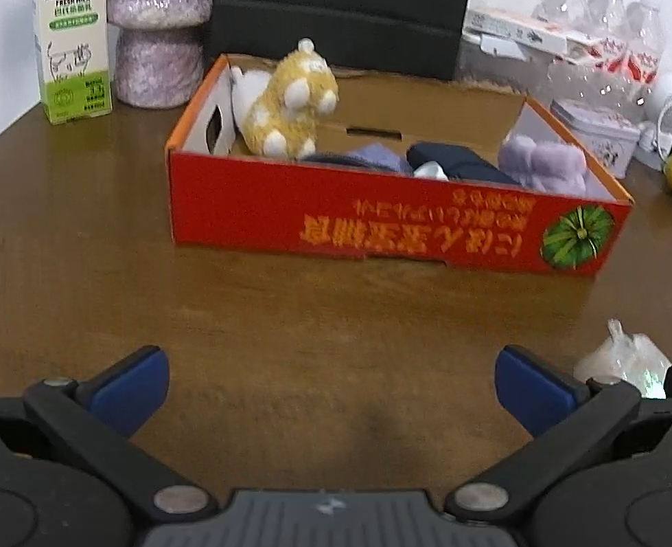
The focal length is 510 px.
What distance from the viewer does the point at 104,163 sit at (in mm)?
411

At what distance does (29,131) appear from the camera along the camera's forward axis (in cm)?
44.7

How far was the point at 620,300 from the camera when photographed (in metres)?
0.35

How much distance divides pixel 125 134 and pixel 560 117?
475 millimetres

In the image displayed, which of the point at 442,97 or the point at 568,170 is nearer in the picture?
the point at 568,170

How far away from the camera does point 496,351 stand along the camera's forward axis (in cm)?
29.9

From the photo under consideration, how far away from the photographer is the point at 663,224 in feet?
1.53

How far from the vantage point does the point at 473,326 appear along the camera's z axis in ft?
1.03

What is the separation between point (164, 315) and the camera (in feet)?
0.94

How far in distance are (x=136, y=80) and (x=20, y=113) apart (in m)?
0.28

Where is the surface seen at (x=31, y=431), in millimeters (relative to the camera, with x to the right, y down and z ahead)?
(-57, 31, 82)

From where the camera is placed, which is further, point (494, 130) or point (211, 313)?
point (494, 130)

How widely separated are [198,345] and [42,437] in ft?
0.63

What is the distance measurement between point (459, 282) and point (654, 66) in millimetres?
470

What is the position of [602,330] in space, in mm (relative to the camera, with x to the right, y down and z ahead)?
(186, 44, 323)

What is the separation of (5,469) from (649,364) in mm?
263

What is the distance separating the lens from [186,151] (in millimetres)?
294

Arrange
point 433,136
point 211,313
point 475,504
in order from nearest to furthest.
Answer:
point 475,504 → point 211,313 → point 433,136

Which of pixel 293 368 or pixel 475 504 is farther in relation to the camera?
pixel 293 368

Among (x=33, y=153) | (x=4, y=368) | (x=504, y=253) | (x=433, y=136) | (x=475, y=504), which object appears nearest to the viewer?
(x=475, y=504)

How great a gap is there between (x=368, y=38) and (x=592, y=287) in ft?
1.04

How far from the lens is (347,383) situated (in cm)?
26.7

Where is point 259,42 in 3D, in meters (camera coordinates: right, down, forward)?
(-0.078, -0.231, 0.475)
